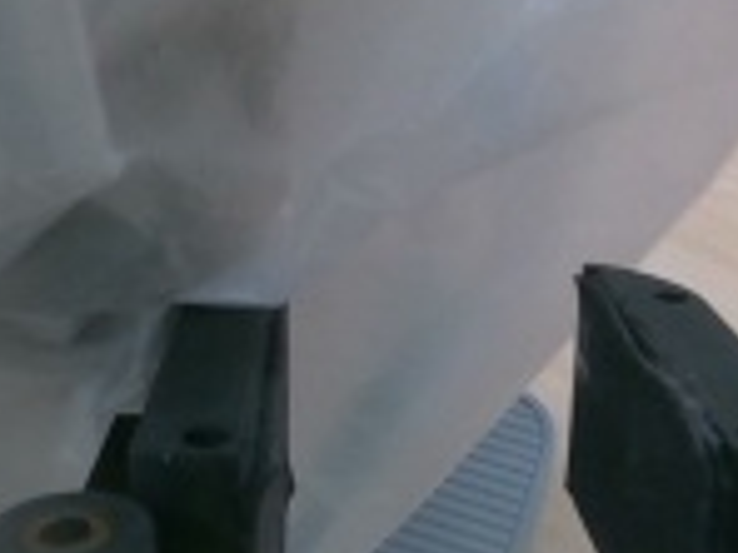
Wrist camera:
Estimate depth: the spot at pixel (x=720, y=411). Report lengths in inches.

3.2

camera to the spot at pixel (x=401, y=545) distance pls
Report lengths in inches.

8.7

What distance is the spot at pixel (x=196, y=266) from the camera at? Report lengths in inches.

5.0

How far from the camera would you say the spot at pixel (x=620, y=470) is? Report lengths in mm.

95

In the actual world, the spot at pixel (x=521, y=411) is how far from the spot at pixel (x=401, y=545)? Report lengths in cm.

4.4

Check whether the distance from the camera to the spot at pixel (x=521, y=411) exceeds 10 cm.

Yes

